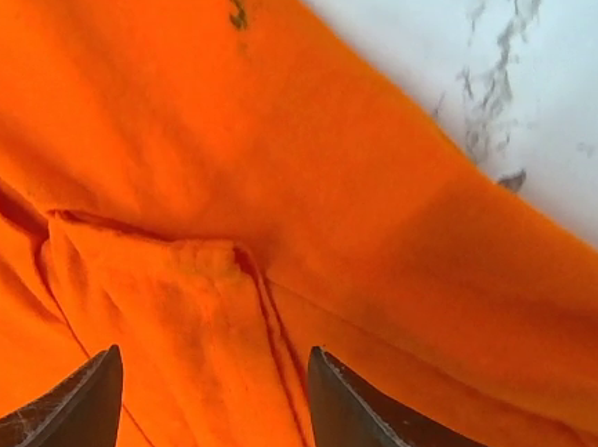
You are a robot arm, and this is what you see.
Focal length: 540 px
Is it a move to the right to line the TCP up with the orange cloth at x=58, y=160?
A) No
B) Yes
A) No
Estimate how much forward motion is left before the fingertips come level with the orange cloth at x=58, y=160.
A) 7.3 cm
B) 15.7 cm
A) 7.3 cm
